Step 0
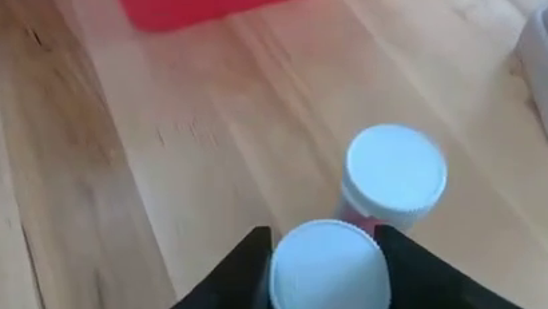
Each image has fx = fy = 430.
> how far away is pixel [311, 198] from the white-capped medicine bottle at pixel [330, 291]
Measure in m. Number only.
0.085
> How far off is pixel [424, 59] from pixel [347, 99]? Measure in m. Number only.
0.050
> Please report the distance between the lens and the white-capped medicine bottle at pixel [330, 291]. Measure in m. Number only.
0.088
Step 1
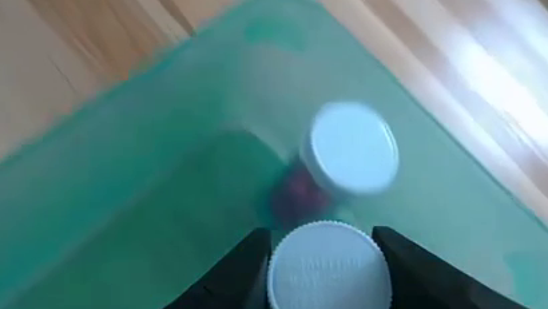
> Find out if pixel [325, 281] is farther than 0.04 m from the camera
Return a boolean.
true
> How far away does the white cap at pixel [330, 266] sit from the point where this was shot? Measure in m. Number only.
0.088
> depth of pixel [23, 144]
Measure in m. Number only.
0.153
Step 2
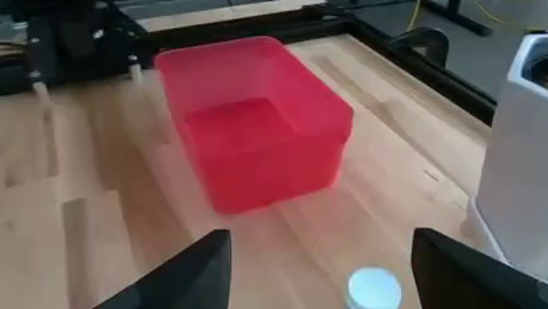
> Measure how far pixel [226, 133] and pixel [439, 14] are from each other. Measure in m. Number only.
3.233
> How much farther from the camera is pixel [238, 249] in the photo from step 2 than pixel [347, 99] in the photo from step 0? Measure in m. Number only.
0.110
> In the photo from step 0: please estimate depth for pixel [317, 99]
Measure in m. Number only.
0.201
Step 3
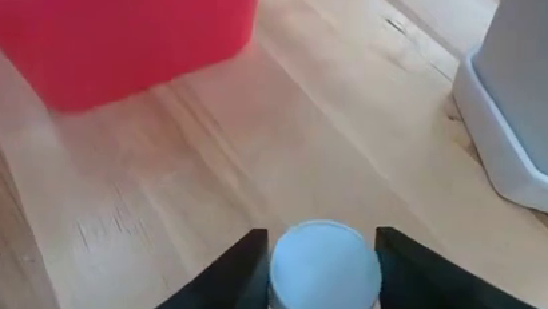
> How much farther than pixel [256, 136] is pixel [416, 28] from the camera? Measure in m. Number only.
0.052
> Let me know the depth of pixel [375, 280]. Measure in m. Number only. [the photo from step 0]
0.088
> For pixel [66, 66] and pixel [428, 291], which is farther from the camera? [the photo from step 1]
pixel [66, 66]
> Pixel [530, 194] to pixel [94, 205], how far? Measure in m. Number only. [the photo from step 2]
0.310
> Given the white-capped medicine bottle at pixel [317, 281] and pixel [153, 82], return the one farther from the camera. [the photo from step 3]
pixel [153, 82]
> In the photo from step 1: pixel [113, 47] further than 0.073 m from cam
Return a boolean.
true
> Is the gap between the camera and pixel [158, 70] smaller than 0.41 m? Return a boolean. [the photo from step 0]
true
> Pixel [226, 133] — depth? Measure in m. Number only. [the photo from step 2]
0.431
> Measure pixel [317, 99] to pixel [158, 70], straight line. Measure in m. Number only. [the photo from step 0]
0.076
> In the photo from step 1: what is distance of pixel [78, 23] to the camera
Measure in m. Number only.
0.177
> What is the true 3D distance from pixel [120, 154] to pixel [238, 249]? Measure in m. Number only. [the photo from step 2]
0.164
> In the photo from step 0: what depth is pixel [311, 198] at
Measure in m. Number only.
0.172
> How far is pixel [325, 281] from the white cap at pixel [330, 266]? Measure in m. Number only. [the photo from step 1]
0.003
